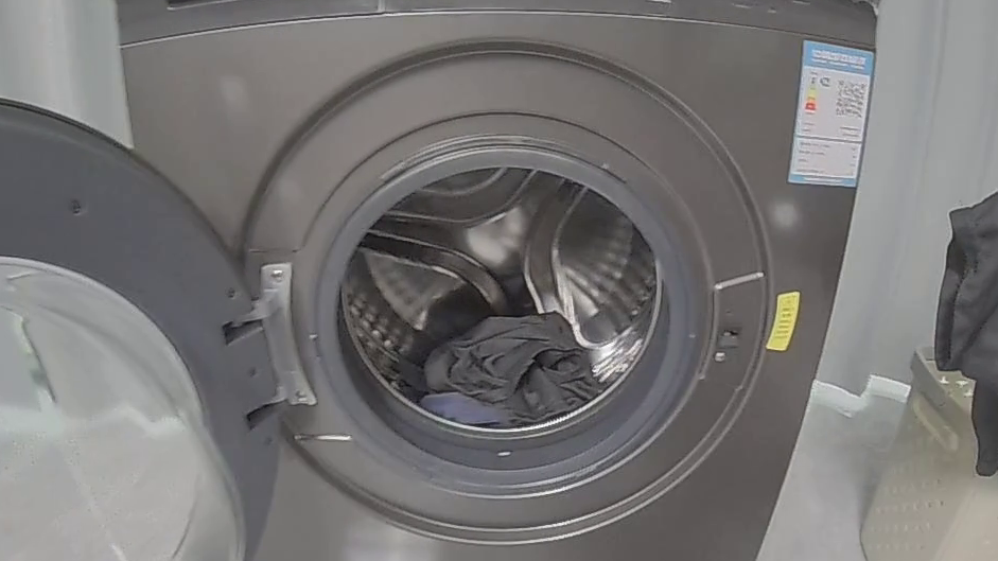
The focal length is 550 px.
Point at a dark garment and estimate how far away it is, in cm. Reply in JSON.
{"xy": [522, 366], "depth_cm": 61.4}
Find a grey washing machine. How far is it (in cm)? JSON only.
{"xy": [564, 89], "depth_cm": 38.4}
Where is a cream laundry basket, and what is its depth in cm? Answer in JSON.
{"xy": [961, 547], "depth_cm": 55.0}
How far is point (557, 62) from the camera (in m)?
0.374
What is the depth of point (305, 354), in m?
0.468
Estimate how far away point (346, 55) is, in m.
0.362
